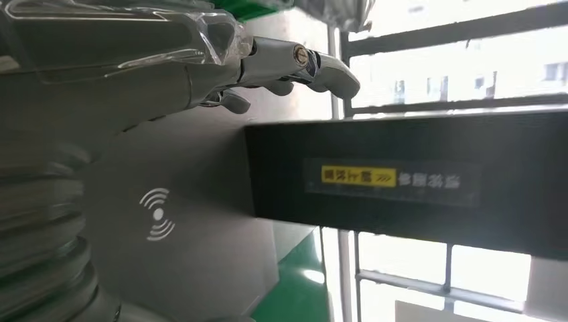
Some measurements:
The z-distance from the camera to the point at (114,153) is 25.4 centimetres.
